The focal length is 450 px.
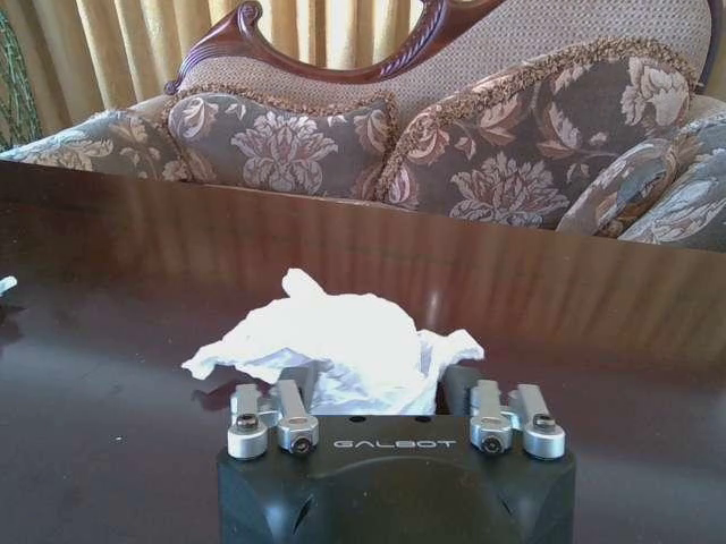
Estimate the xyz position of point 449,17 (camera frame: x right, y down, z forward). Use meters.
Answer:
(0.271, -0.771, 1.322)

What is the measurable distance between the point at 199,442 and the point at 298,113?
1267 millimetres

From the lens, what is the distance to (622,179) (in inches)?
34.34

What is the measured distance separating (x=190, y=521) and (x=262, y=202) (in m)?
0.27

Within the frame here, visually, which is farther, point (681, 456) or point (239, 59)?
point (239, 59)

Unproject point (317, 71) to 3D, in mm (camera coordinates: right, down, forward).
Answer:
(-140, -672, 1467)

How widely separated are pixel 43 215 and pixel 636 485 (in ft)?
1.40

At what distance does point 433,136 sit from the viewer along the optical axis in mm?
1194

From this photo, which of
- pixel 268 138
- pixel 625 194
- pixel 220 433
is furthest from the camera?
pixel 268 138

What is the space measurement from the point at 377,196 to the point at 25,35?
2.06 m

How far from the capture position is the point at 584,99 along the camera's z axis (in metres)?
1.08

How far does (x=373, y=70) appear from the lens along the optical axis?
4.695 feet

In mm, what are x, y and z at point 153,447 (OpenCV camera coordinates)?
(-87, 73, 186)

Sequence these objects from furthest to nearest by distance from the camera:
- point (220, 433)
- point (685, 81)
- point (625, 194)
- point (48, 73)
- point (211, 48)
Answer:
1. point (48, 73)
2. point (211, 48)
3. point (685, 81)
4. point (625, 194)
5. point (220, 433)

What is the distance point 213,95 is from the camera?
1320mm

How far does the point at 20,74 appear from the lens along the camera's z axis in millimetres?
1661

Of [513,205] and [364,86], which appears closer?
[513,205]

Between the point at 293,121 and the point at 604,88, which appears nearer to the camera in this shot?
the point at 604,88

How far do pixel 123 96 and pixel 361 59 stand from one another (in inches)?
48.44

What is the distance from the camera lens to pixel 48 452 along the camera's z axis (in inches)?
7.16

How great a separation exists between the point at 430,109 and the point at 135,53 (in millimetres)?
1615

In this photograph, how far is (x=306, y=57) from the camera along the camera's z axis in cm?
193.5

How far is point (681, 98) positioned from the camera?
1.05m
